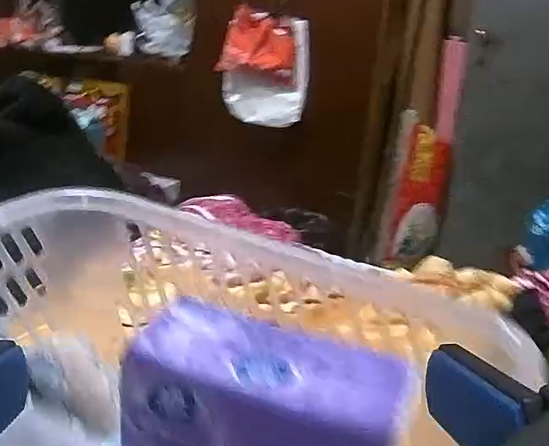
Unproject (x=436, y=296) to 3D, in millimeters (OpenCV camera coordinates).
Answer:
(81, 37, 308)

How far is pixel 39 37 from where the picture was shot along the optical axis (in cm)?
290.3

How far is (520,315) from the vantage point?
3.542ft

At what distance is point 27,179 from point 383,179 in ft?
5.357

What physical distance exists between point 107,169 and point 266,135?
1.156 metres

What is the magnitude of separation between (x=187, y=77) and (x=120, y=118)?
1.199 ft

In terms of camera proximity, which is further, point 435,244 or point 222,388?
point 435,244

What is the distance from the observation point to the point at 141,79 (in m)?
2.683

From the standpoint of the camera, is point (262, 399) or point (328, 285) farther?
point (328, 285)

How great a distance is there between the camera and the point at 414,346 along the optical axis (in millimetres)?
313

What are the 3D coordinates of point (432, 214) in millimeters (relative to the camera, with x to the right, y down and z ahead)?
(659, -31, 2589)

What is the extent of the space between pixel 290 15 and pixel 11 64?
4.801ft

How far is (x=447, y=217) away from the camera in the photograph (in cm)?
266.1

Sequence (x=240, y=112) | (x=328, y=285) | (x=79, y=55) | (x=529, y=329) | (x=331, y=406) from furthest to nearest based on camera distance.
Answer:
(x=79, y=55) → (x=240, y=112) → (x=529, y=329) → (x=328, y=285) → (x=331, y=406)

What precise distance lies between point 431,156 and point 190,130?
3.328 feet

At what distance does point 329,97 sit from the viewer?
7.914 ft

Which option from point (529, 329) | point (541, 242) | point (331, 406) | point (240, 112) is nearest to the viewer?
point (331, 406)

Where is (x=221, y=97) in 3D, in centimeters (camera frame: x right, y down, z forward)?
(-21.5, -51.6, 256.3)

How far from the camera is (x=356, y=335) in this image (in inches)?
12.87

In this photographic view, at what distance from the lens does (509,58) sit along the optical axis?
2423 millimetres

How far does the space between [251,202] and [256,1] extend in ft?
2.709

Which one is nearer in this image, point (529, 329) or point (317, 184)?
point (529, 329)

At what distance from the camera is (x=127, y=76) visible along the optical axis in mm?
2704
